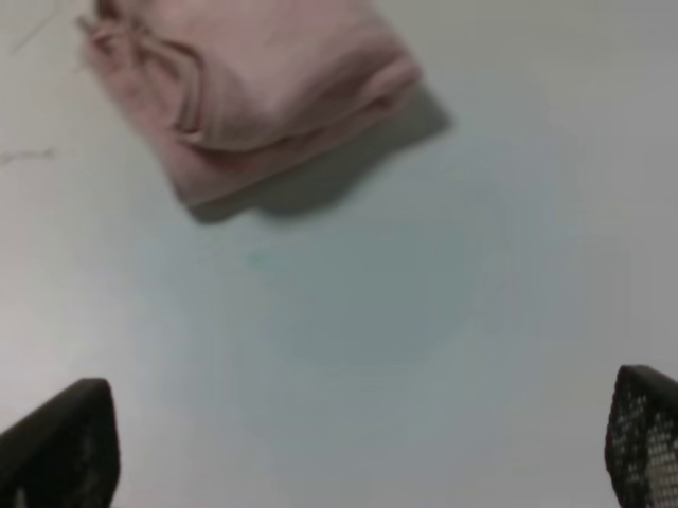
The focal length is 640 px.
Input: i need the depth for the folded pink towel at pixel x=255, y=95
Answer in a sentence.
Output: The folded pink towel at pixel x=255, y=95 lies at roughly 39.1 centimeters from the camera.
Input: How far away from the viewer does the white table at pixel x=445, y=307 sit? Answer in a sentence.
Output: The white table at pixel x=445, y=307 sits 38.8 centimeters from the camera.
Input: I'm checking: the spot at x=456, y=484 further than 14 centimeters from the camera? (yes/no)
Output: yes
